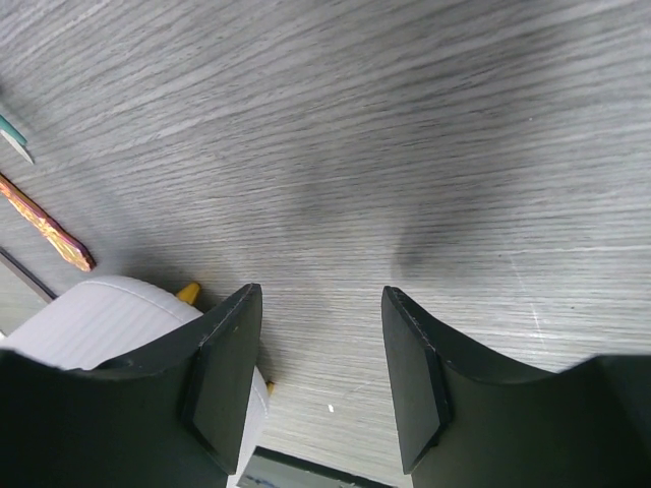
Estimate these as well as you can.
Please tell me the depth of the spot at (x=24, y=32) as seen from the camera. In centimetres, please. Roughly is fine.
15
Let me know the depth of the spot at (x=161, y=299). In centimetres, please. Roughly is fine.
20
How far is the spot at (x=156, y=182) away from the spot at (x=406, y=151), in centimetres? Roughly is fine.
12
